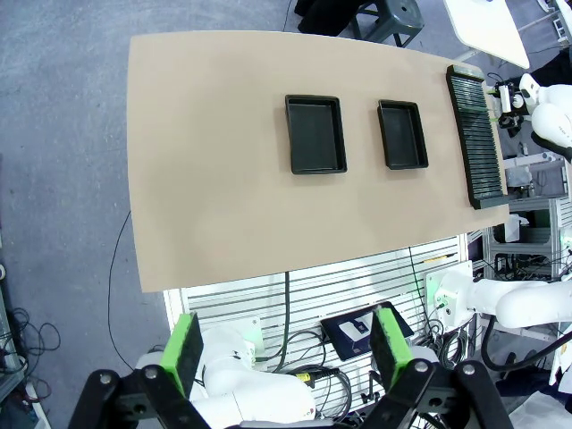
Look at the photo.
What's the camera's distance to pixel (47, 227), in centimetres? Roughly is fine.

128 centimetres

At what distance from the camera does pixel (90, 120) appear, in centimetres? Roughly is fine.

135 centimetres

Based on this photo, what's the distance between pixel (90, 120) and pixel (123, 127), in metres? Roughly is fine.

0.19 metres

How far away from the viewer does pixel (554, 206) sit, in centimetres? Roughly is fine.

139 centimetres

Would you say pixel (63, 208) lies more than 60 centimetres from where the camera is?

yes

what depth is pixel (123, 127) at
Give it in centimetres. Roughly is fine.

140 centimetres

